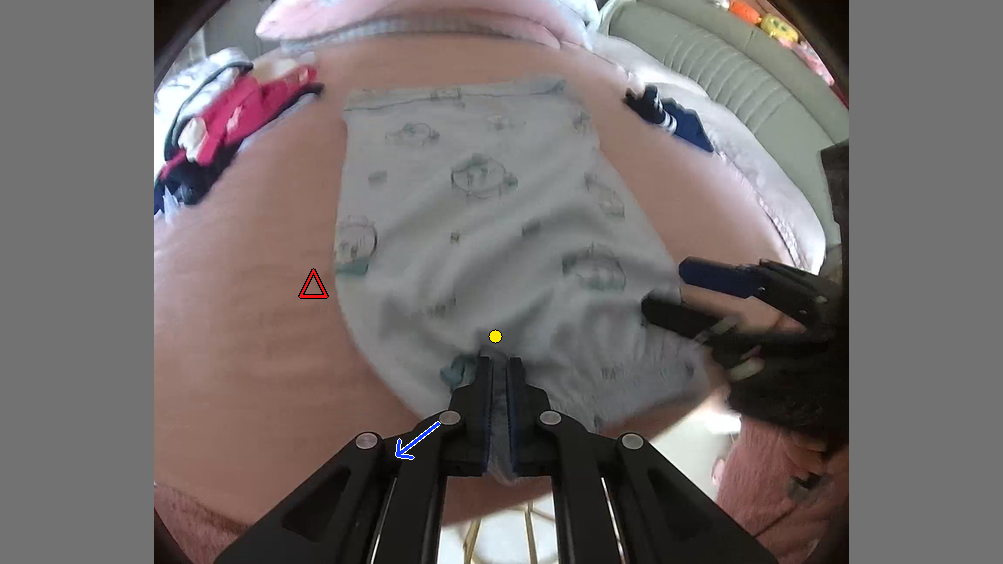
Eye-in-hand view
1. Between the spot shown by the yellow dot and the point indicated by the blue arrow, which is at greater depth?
The spot shown by the yellow dot
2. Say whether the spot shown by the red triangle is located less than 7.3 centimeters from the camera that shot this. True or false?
False
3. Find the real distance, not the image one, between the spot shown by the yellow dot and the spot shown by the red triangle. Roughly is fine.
10 centimeters
